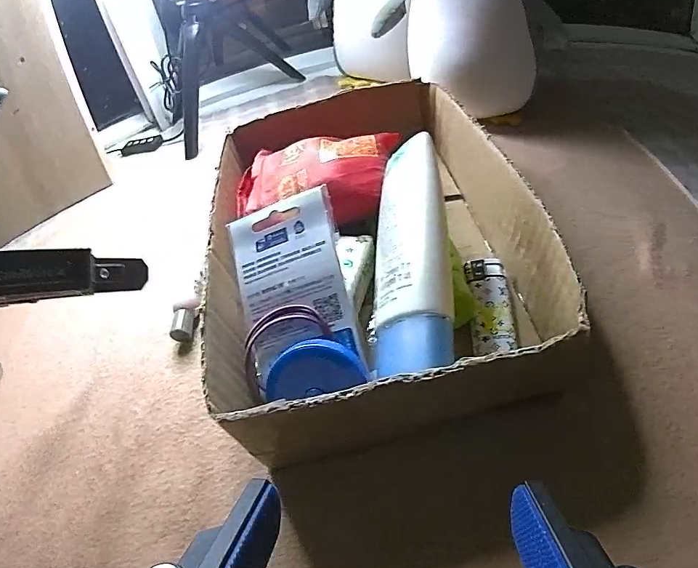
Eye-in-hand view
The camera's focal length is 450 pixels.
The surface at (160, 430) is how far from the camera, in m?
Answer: It's about 0.247 m away.
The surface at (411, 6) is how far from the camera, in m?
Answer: It's about 0.348 m away.
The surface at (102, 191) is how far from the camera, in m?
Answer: It's about 0.492 m away.
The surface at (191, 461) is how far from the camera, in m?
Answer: It's about 0.228 m away.
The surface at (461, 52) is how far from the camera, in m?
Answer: It's about 0.340 m away.
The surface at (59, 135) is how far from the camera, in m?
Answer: It's about 0.442 m away.
